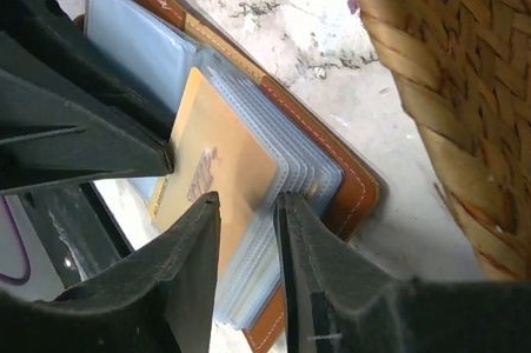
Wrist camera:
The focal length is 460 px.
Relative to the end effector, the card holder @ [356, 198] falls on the right.
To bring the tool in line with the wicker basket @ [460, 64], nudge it right.
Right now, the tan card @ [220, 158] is 25 mm from the gripper tips.
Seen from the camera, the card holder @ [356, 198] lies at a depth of 140 mm.
